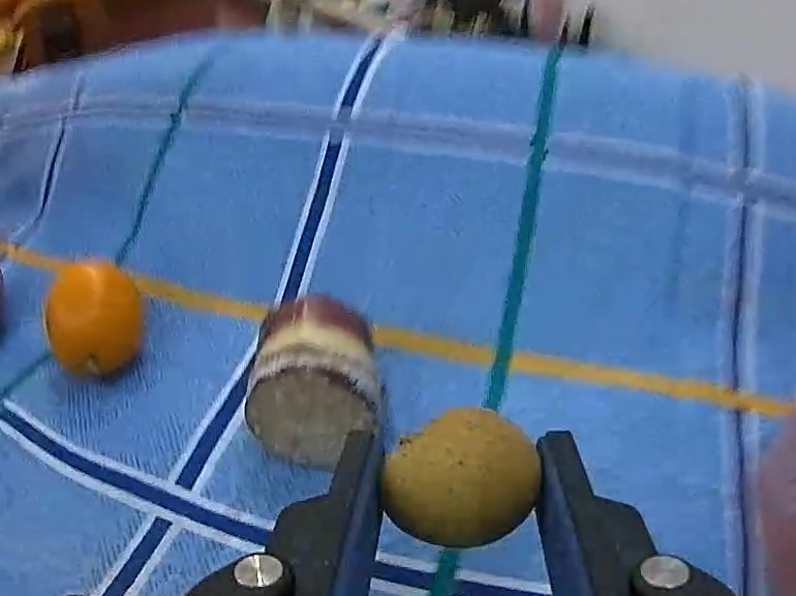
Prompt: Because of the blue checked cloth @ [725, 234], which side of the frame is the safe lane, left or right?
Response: left

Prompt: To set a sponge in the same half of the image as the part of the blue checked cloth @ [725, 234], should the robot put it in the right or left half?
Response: right

